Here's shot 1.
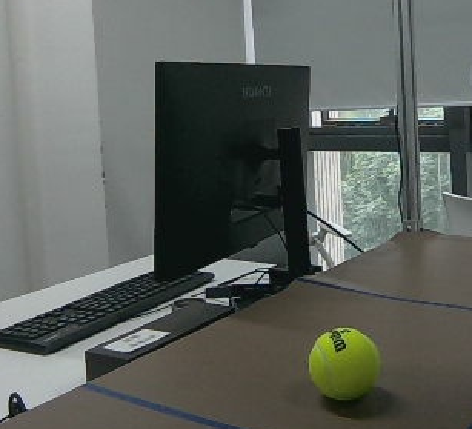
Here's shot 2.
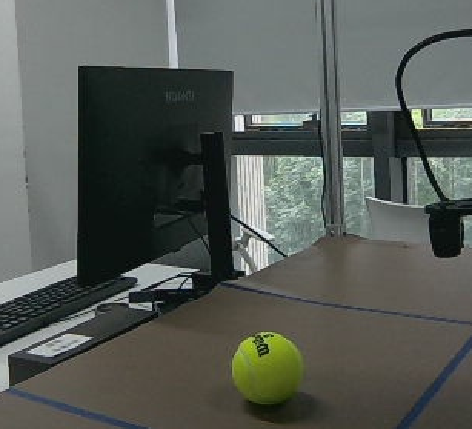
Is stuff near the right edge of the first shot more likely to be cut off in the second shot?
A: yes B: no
B
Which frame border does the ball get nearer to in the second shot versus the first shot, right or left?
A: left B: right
A
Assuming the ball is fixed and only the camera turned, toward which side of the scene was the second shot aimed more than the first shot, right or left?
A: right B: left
A
